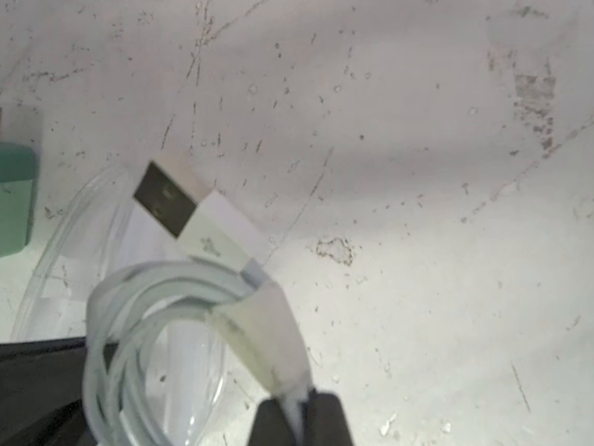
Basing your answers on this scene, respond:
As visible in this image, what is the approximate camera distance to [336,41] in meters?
0.190

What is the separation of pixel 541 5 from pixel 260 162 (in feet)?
0.370

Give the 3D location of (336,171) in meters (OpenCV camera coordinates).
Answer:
(0.015, -0.019, 0.196)

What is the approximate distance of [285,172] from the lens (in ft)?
0.665

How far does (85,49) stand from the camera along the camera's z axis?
8.96 inches

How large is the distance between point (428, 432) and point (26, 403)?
12.9cm

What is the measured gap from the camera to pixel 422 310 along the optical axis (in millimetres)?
192

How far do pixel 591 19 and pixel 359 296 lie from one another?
0.385 feet

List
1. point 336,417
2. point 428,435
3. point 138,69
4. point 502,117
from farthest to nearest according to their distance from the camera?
point 138,69, point 428,435, point 502,117, point 336,417

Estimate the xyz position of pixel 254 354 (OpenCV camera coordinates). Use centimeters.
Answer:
(-0.8, 2.2, 10.4)

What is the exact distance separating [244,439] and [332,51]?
0.144m

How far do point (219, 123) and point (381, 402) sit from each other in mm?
114

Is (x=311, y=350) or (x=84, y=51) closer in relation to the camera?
(x=311, y=350)

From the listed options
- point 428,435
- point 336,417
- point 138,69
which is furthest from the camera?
point 138,69

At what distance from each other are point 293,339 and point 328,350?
106 millimetres

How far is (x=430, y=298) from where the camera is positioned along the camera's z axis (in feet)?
0.624

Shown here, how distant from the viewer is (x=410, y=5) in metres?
0.180

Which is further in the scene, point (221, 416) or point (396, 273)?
point (221, 416)

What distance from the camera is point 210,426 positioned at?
0.225 m

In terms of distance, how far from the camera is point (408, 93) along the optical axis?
7.24 inches

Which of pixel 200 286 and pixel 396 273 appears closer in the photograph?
pixel 200 286

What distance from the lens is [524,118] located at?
0.567 ft

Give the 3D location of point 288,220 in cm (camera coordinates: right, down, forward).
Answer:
(-0.3, -0.2, 20.4)
